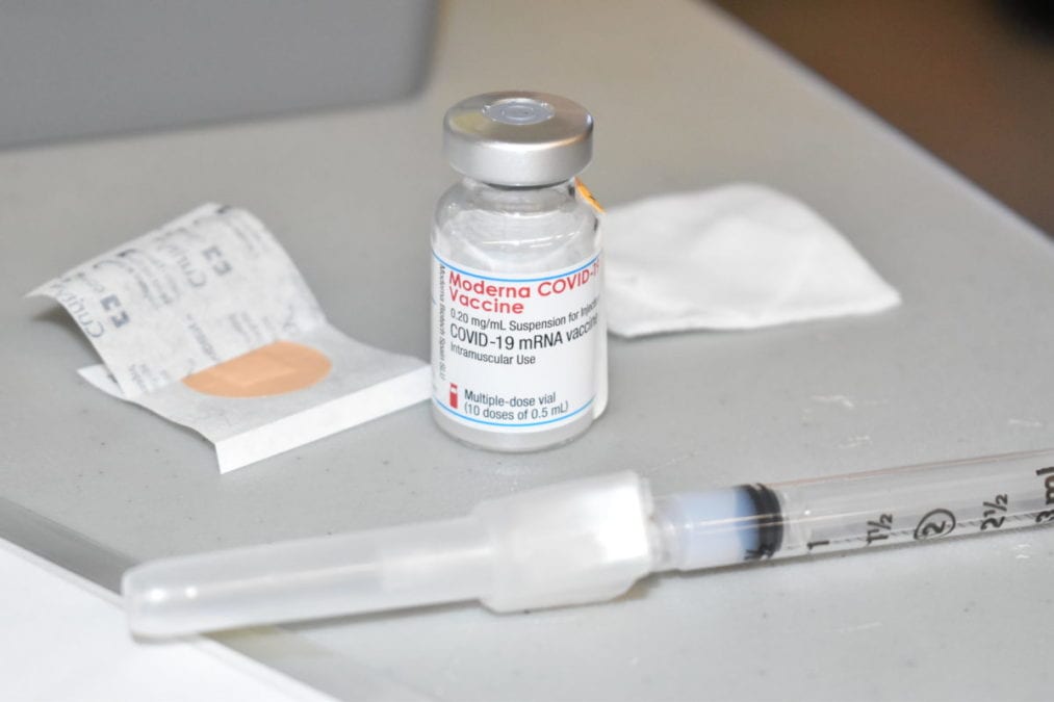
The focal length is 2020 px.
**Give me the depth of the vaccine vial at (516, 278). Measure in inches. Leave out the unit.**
10.3

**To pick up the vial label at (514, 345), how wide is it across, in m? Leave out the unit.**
0.023

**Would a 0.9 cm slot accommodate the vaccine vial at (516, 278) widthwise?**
Nope.

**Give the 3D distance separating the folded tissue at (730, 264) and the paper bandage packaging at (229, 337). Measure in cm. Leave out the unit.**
8.1

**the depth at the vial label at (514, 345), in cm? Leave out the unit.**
26.7

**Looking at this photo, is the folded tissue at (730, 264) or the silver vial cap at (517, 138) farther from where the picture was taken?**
folded tissue

